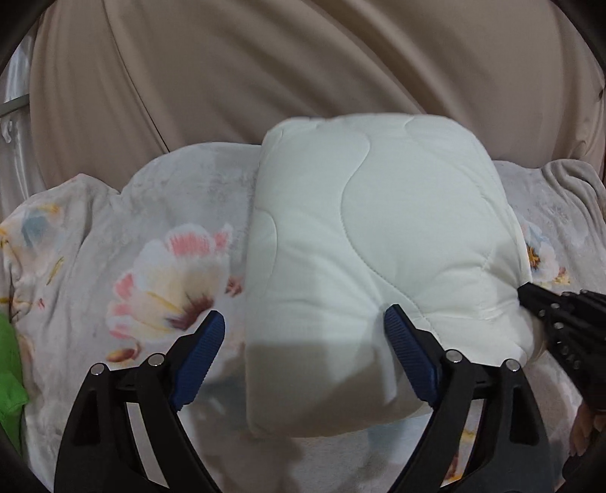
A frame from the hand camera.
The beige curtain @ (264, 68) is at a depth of 27.1 cm.
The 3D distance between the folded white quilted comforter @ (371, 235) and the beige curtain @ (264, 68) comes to 31.7 cm.
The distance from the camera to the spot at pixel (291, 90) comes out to 29.9 cm.
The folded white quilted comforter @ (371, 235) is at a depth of 11.9 cm.
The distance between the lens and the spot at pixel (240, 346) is 16.3 cm.
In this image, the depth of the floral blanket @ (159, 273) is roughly 23.7 cm.
